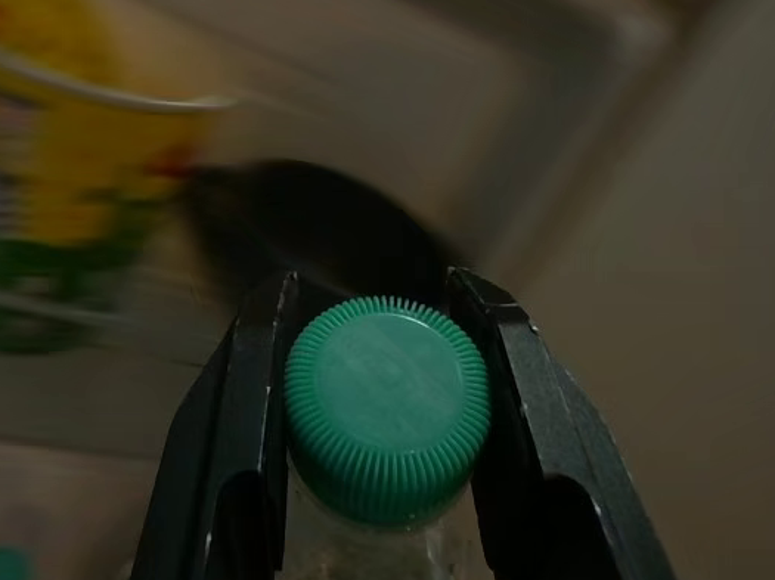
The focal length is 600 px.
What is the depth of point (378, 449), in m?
0.071
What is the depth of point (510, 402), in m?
0.076
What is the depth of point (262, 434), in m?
0.071
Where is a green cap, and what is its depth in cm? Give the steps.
Position in the image: (388, 406)
Edge pixels: (377, 297), (399, 529)
Size in the image = √((399 - 377)² + (529 - 297)²) = 233 px
Actual size ≈ 3.1 cm
Distance = focal length · actual size / size in the image = 600 · 3.1 / 233 = 8.0 cm
